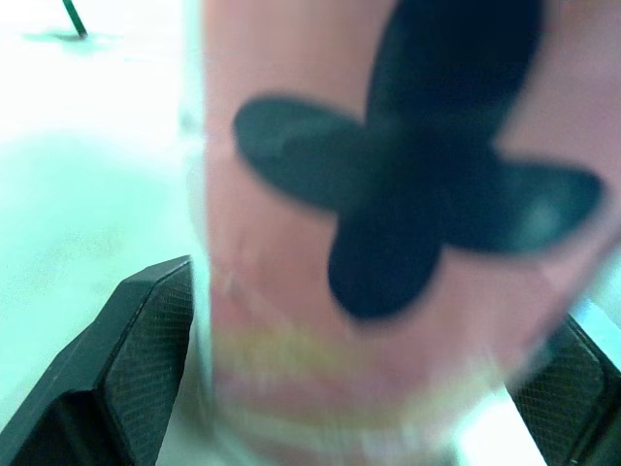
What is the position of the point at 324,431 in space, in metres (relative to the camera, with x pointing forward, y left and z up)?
(0.065, -0.002, -0.034)

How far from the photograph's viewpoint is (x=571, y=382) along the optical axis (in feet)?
0.212

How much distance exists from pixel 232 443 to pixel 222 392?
14mm

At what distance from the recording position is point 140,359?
0.064 meters

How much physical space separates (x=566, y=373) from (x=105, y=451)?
7.8cm

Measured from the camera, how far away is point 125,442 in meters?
0.060

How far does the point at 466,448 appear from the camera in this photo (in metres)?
0.077

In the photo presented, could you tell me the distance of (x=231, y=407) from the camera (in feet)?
0.230

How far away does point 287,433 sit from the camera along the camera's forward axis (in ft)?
0.219

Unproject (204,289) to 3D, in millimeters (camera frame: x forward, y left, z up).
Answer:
(72, 20, -11)

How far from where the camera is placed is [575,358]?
0.211 ft

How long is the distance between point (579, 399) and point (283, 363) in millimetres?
50

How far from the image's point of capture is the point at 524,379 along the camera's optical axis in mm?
73

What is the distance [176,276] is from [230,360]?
0.021 meters

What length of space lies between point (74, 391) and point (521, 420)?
0.085 metres

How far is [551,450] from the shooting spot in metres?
0.070

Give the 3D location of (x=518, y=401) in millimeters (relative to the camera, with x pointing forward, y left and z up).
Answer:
(75, -41, -34)
